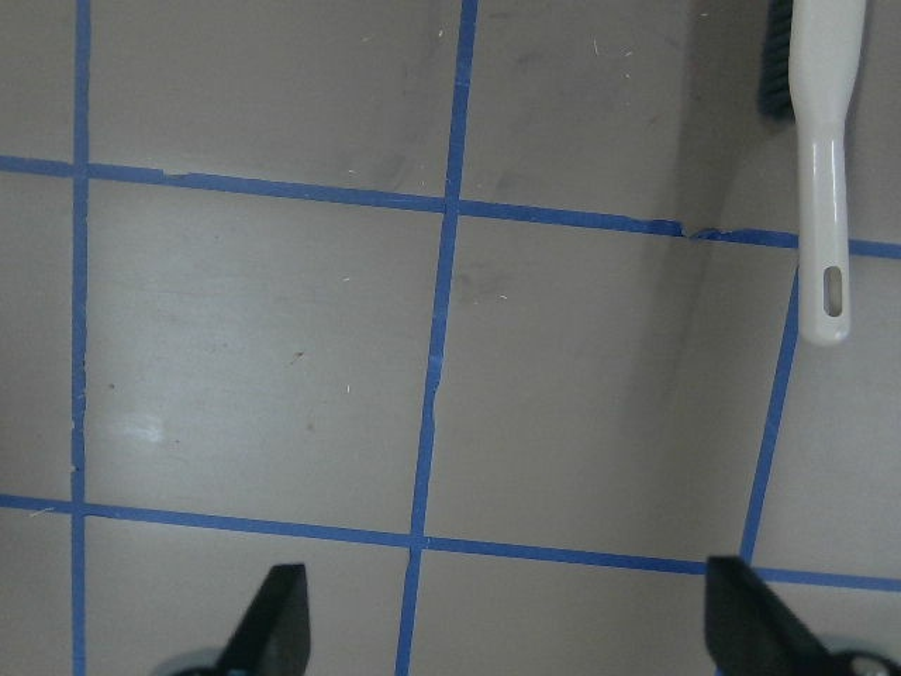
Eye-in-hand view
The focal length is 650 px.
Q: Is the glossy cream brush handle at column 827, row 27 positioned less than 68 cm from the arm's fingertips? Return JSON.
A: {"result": true}
